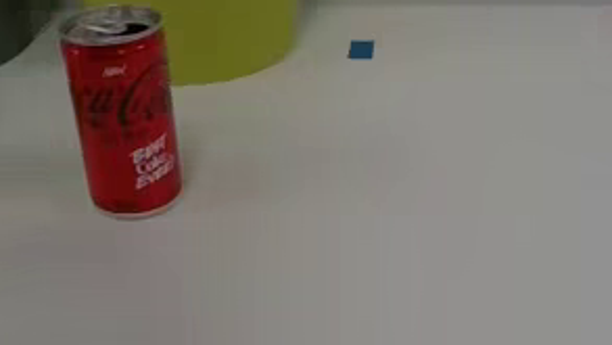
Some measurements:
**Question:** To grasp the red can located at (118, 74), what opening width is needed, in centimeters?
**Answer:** 4.8 cm

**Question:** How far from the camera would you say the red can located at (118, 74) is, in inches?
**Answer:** 15.8 in

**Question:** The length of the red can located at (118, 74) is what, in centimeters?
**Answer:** 11.2 cm

